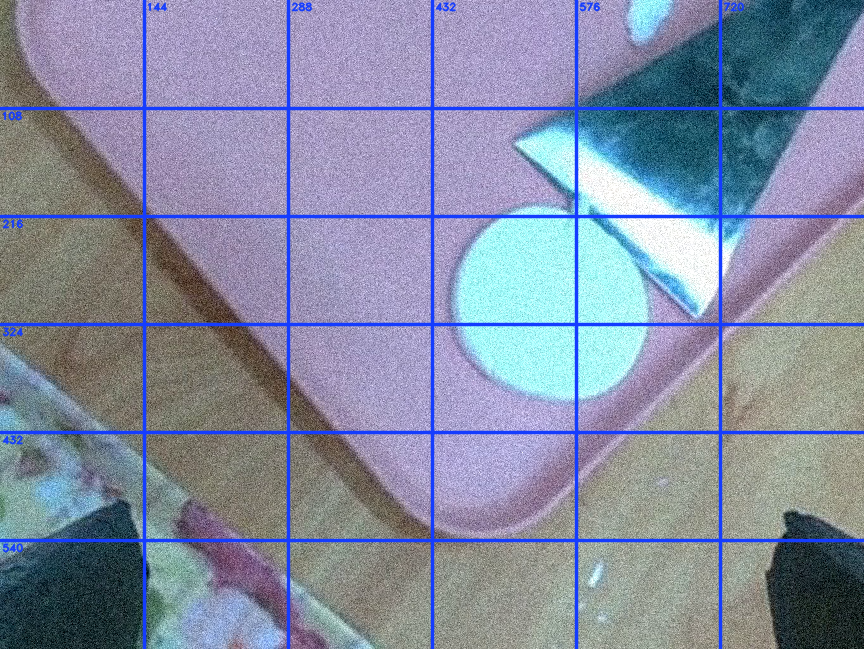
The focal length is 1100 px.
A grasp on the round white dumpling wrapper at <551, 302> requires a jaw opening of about seven centimetres.
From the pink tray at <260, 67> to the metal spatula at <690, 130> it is fourteen centimetres.
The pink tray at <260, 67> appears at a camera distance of thirty-four centimetres.
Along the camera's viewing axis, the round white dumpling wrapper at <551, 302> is thirty-five centimetres out.
